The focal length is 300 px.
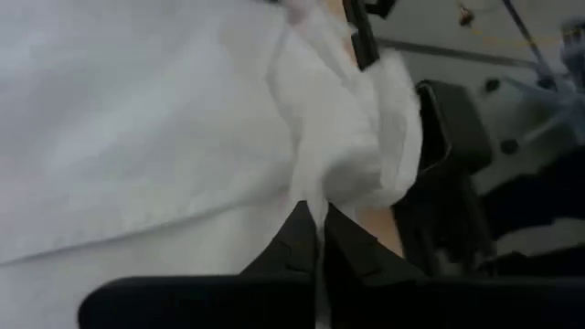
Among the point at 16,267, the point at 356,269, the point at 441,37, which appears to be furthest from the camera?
the point at 441,37

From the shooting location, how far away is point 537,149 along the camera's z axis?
1.36 m

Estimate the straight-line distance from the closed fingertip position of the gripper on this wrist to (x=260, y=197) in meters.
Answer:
0.04

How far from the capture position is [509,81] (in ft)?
5.12

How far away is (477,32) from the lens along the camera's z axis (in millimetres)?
1699

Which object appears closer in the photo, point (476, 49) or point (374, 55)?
point (374, 55)

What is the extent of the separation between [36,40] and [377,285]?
0.20 metres

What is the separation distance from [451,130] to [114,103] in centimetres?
16.5

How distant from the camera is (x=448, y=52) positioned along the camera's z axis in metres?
1.54

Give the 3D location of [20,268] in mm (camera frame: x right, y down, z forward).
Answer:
(-107, 39, 114)

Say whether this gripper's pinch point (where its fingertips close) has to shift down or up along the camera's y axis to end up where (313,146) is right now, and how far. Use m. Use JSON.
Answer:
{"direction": "up", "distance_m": 0.029}

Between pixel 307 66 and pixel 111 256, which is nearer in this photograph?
pixel 111 256

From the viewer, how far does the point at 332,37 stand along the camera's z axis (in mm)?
179

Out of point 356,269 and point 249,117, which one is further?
point 249,117

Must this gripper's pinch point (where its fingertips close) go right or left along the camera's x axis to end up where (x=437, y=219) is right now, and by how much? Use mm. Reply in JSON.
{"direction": "right", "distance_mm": 61}

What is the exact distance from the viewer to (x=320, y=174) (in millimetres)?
124

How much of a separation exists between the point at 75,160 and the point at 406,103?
0.16 m

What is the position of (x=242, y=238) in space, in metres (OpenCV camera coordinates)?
(-0.024, 0.033, 0.136)

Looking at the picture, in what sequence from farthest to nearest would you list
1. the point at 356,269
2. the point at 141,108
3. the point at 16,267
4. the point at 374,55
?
the point at 374,55 → the point at 141,108 → the point at 16,267 → the point at 356,269

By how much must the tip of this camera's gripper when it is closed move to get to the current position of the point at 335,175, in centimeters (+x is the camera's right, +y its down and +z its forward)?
(0.7, -1.6, 1.4)

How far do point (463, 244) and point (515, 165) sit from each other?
1474 millimetres

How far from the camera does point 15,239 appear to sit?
0.12m

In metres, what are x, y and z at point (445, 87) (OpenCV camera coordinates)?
(0.073, -0.039, 0.142)

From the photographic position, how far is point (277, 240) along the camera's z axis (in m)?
0.07

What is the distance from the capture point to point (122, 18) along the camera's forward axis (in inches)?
7.03

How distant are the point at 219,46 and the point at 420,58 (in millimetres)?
1526

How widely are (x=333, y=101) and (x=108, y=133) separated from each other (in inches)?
4.41
